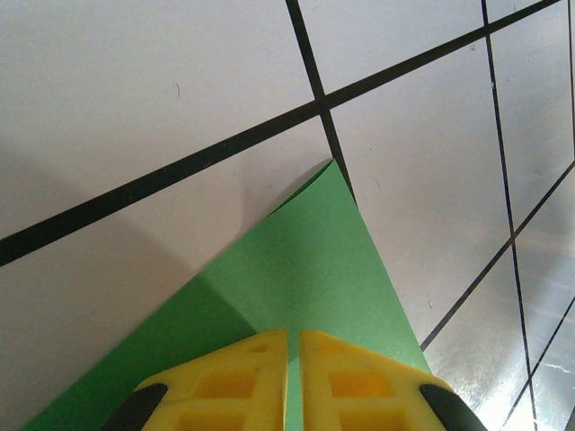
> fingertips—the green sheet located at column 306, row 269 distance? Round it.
The green sheet located at column 306, row 269 is located 2cm from the end effector's fingertips.
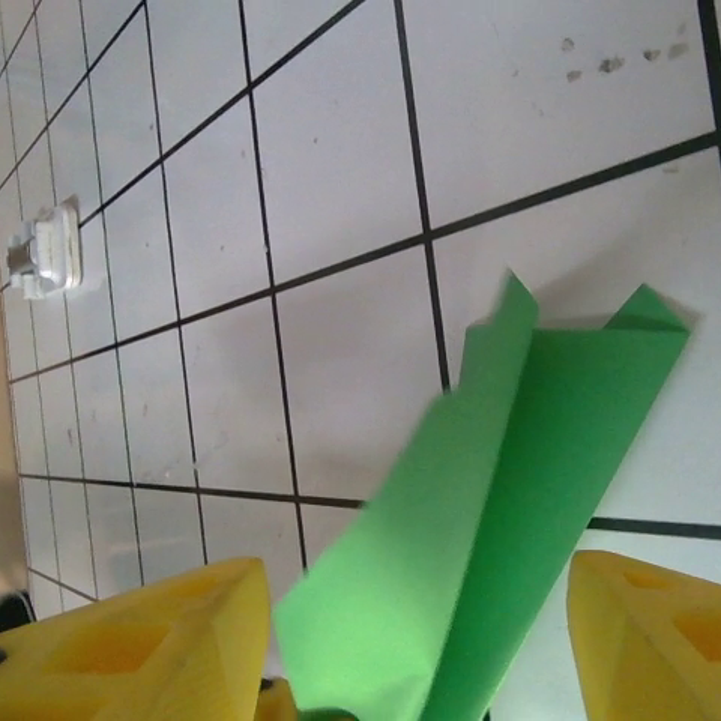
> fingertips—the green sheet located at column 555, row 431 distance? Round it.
The green sheet located at column 555, row 431 is located 10cm from the end effector's fingertips.
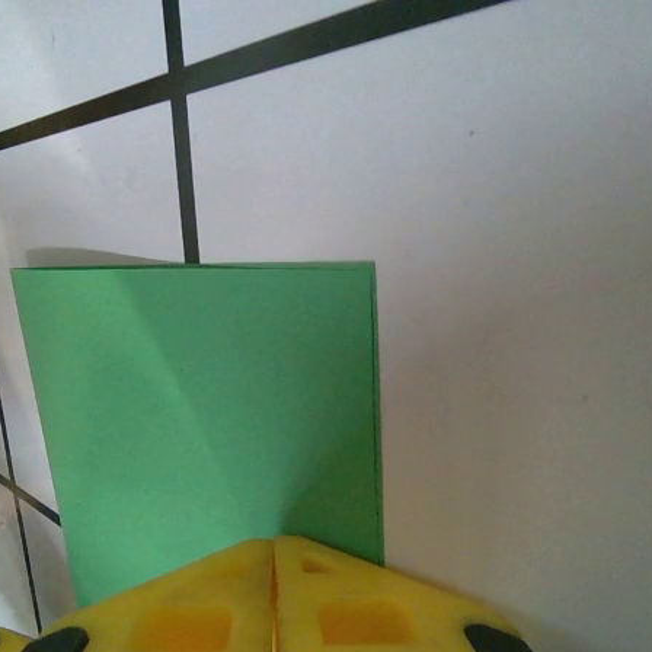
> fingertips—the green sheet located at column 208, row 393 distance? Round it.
The green sheet located at column 208, row 393 is located 3cm from the end effector's fingertips.
